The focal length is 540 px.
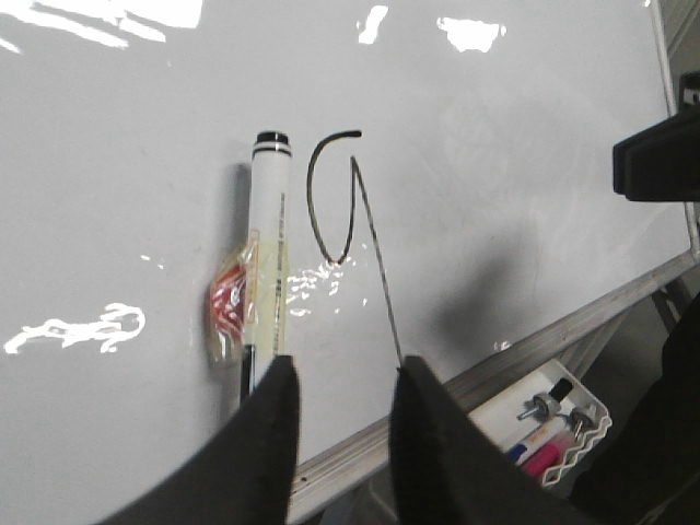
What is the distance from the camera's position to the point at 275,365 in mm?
122

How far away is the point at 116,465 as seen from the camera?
7.2 centimetres

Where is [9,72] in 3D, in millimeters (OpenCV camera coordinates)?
(-109, -54, 174)

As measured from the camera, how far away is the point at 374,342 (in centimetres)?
27.0

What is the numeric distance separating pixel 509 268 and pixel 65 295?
26.9cm

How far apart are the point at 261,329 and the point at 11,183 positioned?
0.10 meters

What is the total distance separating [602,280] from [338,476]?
1.017 feet

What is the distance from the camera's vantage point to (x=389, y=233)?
0.936 feet

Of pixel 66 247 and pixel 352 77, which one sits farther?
pixel 352 77

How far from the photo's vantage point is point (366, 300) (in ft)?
0.89

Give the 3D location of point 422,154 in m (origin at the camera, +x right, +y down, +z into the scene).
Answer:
(0.041, -0.049, 0.310)

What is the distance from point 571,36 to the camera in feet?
1.47

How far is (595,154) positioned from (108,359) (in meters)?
0.42

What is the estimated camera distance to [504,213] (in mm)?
363

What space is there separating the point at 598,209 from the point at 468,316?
8.24 inches

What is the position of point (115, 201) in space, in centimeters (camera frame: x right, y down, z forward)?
(-8.3, -1.4, 19.2)

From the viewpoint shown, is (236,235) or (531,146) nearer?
(236,235)

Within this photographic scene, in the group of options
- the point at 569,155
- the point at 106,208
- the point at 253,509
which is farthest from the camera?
the point at 569,155

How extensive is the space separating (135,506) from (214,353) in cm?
15.0

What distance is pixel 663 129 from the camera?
218mm

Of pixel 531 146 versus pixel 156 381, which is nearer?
pixel 156 381

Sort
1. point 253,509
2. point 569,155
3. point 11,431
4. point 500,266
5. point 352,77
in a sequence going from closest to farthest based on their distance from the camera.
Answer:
point 253,509 → point 11,431 → point 352,77 → point 500,266 → point 569,155

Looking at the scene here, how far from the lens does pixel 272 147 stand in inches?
8.58
